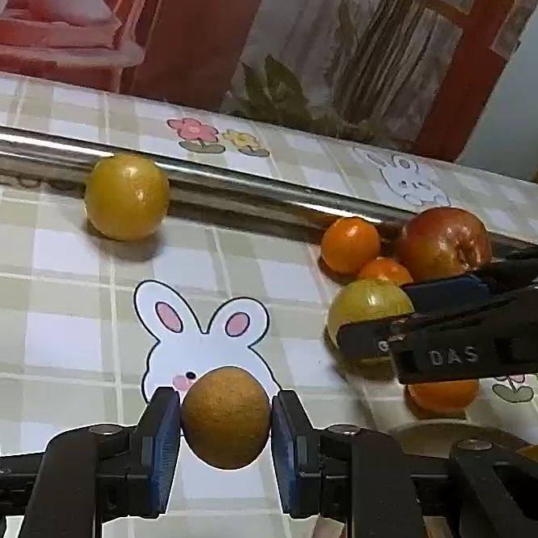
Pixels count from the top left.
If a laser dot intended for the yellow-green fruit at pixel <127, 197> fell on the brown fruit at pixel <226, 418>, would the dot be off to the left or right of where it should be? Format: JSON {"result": "right"}
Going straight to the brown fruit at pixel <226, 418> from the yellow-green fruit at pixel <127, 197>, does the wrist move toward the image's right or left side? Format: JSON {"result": "right"}
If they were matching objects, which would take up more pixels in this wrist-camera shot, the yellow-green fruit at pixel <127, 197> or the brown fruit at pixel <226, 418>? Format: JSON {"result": "the brown fruit"}
